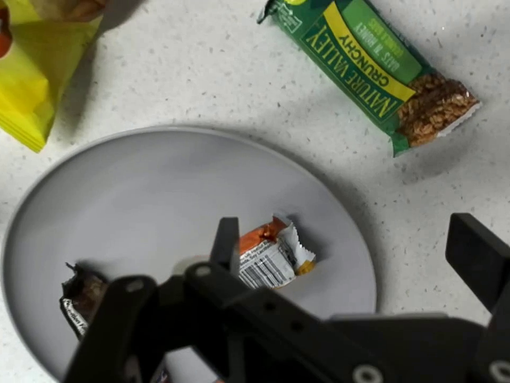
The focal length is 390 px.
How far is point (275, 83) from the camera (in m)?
0.235
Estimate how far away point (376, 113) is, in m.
0.219
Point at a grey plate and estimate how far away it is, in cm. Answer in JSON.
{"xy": [121, 209], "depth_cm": 26.5}
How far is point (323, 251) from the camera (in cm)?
27.4
